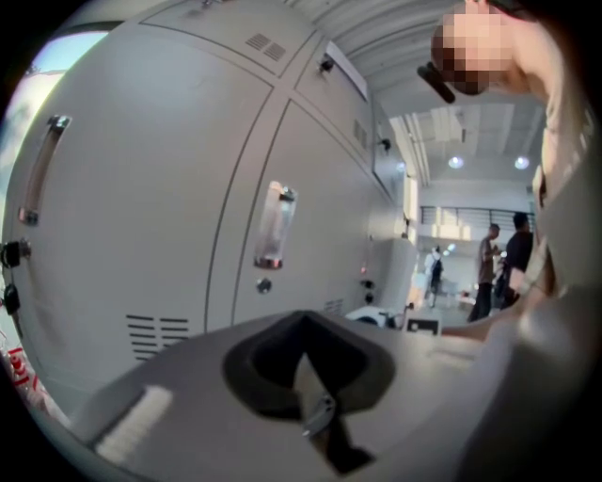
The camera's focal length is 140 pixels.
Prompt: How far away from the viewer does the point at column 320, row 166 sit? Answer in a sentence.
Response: The picture puts the point at column 320, row 166 at a depth of 21.9cm.

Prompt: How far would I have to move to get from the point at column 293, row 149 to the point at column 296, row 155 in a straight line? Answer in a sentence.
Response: A string stretched from the point at column 293, row 149 to the point at column 296, row 155 would measure 1.1cm.

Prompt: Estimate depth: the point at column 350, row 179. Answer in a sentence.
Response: Measured from the camera, the point at column 350, row 179 is 28.2cm away.

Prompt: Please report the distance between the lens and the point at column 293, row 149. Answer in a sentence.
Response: From the viewpoint of this photo, the point at column 293, row 149 is 18.2cm away.

